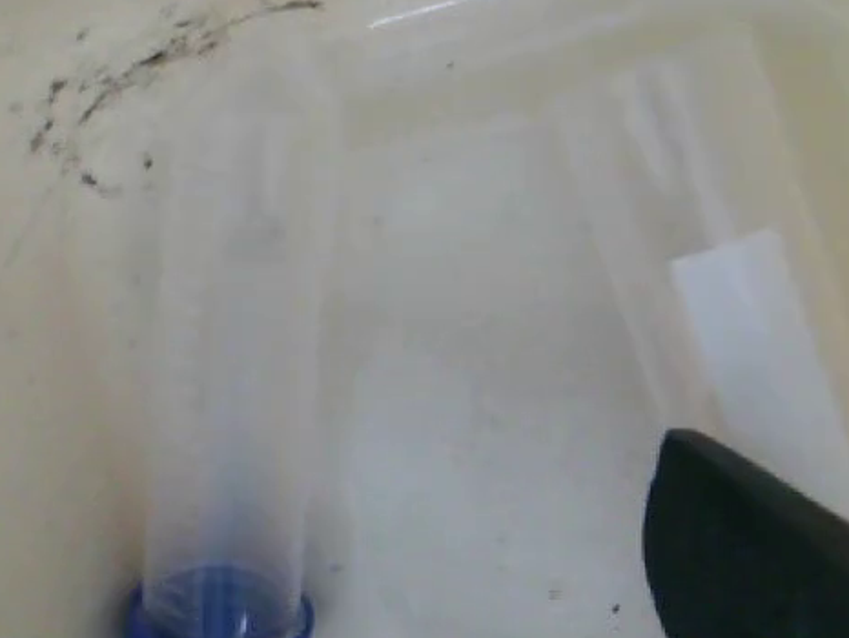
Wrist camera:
Prompt: Tell me the sideways distance I'd have to cover to line up with the white label strip seen at (753, 334). Round it. Spell it out.
Response: seven centimetres right

Prompt: if the hand moves 2 centimetres straight ahead, does it still fall short of the white label strip seen at (753, 334)
Response: yes

Prompt: Gripper-frame vertical error to the white label strip seen at (753, 334)? Round it. Spell it out.
Response: one centimetre up

